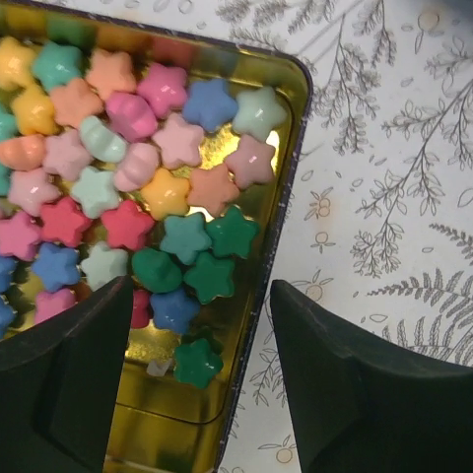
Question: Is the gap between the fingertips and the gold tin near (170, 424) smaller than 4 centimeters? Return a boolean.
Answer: false

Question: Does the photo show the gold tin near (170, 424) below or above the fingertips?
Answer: below

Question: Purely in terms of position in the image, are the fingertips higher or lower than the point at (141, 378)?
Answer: higher

